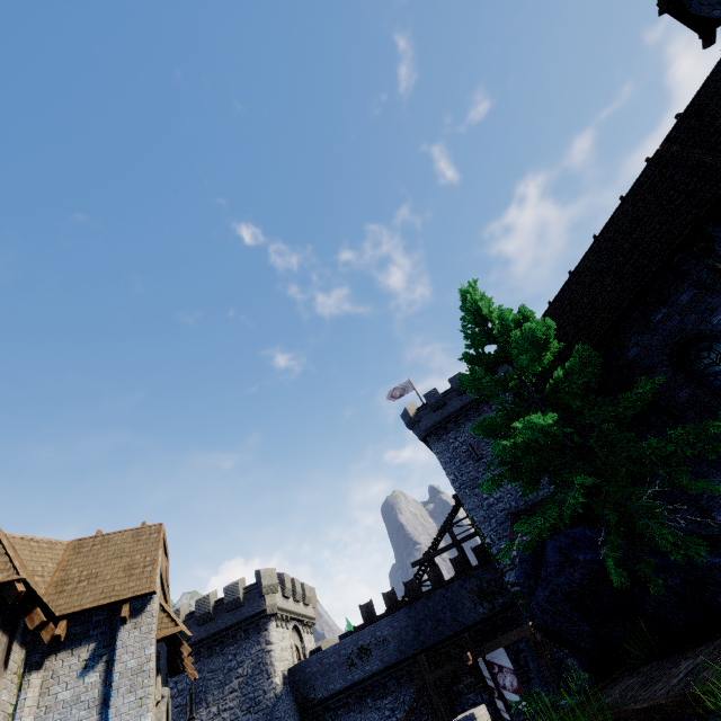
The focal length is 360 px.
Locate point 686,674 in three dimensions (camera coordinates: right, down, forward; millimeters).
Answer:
(4230, 4069, 4676)

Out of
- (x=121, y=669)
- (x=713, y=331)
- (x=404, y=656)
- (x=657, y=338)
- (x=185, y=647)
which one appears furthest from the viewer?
(x=404, y=656)

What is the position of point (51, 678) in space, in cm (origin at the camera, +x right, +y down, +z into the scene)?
(-836, 861, 975)

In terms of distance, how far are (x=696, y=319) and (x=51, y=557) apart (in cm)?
2039

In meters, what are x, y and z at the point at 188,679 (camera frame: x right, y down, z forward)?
(-12.82, 23.82, 26.89)

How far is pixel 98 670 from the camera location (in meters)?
10.1

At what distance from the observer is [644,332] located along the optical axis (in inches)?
368

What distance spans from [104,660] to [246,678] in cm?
2152

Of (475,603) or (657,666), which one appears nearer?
(657,666)

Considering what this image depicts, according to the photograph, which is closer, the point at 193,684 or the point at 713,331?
the point at 713,331

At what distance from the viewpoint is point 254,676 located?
2609 centimetres

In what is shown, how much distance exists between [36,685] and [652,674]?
1407cm

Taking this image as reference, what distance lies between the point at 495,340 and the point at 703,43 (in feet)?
38.0

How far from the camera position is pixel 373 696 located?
24578mm

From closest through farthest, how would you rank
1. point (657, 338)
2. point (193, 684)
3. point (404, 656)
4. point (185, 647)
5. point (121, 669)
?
point (657, 338), point (121, 669), point (185, 647), point (404, 656), point (193, 684)

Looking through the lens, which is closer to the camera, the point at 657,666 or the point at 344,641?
the point at 657,666

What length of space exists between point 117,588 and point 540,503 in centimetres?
2390

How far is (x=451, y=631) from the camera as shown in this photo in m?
24.6

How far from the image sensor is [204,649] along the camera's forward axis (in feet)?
91.5

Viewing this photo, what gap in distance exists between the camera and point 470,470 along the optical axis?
27812 millimetres

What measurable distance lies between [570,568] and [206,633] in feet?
103

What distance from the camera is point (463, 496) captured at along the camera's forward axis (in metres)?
27.1

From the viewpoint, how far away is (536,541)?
9.03 metres
